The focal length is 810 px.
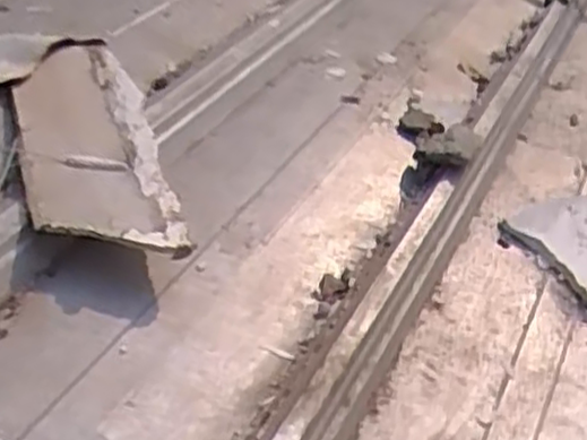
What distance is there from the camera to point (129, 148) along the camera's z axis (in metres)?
0.661

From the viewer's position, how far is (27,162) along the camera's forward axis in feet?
2.114

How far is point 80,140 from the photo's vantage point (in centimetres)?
66.5

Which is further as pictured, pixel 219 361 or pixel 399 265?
pixel 399 265

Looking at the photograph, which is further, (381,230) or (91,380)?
(381,230)

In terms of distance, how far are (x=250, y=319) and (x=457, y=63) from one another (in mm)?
444

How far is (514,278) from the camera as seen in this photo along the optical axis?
679mm

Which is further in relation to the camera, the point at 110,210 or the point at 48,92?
the point at 48,92

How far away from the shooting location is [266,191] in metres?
0.705

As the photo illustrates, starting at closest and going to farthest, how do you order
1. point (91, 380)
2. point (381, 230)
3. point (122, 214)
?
1. point (91, 380)
2. point (122, 214)
3. point (381, 230)

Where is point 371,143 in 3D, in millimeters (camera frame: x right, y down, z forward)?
(75, -74, 779)

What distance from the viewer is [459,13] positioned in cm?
98.0

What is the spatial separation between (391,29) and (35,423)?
57.4 cm

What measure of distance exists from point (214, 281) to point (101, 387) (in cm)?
12.0

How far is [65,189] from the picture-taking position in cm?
61.5

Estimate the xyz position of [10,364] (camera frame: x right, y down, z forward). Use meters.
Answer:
(-0.177, 0.092, 0.543)

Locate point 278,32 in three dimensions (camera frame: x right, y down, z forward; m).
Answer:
(-0.013, -0.188, 0.829)

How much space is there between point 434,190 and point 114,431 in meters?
0.347

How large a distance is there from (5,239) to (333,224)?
0.831 ft

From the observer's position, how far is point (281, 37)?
820mm

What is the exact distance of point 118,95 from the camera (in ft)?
2.347

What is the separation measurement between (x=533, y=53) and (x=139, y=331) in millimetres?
592

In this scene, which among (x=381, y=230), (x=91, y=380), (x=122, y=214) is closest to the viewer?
(x=91, y=380)
